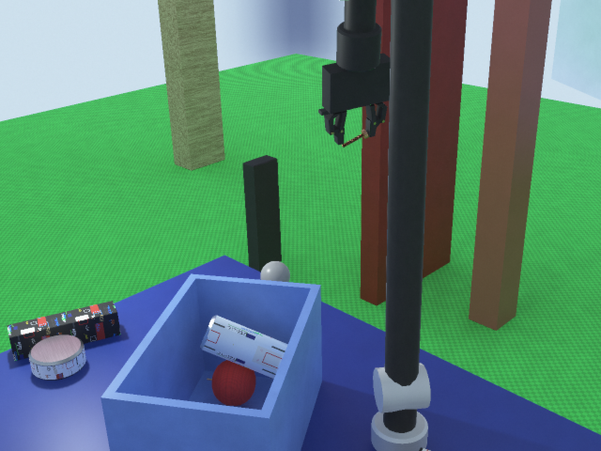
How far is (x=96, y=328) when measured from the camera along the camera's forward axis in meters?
1.239

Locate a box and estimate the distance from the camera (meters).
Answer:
[67, 324], 1.214 meters

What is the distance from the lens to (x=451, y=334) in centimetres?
265.4

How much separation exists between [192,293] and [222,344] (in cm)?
9.9

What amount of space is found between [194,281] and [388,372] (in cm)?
32.5

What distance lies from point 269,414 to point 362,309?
2044 mm

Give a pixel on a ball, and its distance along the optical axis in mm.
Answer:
(275, 272), 1357 mm

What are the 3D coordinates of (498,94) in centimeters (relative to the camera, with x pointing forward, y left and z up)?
(234.8, -63.7, 42.2)

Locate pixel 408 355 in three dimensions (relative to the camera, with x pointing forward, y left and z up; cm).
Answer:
(91.9, -13.7, -16.4)

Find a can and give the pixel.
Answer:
[57, 357]

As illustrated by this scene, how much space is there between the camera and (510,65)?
7.496ft

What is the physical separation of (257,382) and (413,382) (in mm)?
286

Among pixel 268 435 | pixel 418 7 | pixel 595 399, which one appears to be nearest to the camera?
pixel 418 7

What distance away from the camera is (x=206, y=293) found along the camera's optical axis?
1096 millimetres

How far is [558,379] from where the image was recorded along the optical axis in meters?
2.397

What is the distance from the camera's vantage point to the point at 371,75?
3.479 ft

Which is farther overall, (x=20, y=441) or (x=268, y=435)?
(x=20, y=441)

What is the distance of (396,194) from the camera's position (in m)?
0.839

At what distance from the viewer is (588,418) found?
7.273ft

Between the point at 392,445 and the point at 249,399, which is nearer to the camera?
the point at 392,445
